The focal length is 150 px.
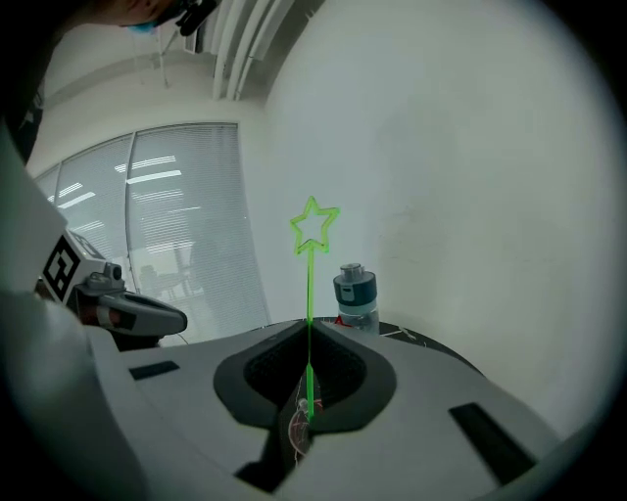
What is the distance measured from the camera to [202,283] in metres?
1.034

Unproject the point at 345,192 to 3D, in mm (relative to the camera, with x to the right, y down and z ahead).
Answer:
(136, -235, 583)

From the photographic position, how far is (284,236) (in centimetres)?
98.4

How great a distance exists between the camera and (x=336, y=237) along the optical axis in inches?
25.62

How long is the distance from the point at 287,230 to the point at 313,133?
1.950ft

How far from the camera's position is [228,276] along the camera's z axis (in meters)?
1.142

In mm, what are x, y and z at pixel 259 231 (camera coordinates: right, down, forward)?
(-467, -150, 1242)

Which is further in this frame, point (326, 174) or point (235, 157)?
point (235, 157)

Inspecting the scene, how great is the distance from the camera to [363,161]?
0.489 m

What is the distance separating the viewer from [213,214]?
1089 mm

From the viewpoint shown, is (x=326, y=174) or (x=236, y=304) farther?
(x=236, y=304)

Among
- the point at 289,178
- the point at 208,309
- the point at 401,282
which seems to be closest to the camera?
the point at 401,282

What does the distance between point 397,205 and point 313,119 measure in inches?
26.20

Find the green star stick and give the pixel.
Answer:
(310, 285)

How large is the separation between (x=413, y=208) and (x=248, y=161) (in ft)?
4.582

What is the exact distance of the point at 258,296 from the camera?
1.255 meters

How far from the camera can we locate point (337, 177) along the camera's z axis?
1.969 ft

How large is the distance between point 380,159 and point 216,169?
4.390 ft
